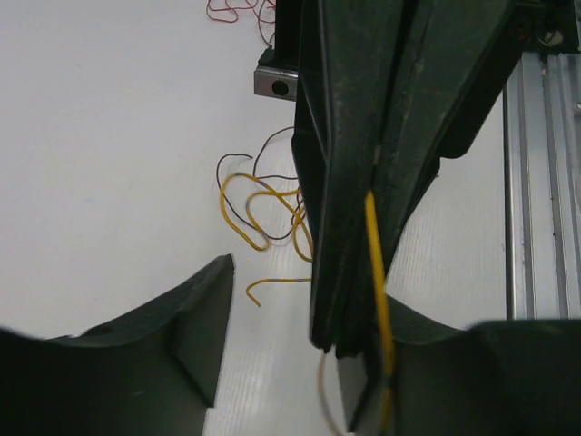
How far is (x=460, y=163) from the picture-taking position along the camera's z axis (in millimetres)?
365

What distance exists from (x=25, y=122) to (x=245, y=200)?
0.274 metres

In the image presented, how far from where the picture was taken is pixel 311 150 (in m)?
0.117

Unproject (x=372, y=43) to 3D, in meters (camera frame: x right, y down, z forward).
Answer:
(0.015, -0.033, 0.066)

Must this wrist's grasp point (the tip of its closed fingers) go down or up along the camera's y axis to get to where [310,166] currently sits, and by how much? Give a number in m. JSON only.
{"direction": "up", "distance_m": 0.034}

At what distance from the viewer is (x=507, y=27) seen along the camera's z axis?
0.093m

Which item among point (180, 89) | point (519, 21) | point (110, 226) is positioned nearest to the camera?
point (519, 21)

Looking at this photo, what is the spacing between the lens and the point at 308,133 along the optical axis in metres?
0.123

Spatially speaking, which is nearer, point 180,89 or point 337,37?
point 337,37

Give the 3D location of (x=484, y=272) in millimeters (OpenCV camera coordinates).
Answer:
(175, 45, 322)

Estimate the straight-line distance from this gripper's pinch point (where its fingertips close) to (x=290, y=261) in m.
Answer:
0.183

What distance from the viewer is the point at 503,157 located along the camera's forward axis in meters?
0.367

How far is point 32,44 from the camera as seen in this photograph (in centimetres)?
44.3

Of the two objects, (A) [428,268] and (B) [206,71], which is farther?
(B) [206,71]

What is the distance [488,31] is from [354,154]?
0.108ft

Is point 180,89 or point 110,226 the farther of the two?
point 180,89

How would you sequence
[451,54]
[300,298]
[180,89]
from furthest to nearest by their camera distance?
[180,89]
[300,298]
[451,54]

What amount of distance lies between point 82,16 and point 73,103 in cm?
14.4

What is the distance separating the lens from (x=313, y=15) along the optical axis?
98 mm

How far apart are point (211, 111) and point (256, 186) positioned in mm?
111

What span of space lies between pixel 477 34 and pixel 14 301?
0.400 metres

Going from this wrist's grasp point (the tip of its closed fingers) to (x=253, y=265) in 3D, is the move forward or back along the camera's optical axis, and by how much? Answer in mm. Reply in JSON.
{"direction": "forward", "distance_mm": 181}

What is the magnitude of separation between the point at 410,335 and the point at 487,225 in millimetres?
318

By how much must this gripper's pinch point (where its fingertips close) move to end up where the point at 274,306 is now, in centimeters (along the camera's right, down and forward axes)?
(-1.1, 5.8, 16.6)

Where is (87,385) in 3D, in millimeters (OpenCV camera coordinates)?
(-30, 24, 52)

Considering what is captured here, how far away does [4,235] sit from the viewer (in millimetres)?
345

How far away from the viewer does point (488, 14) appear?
0.210 feet
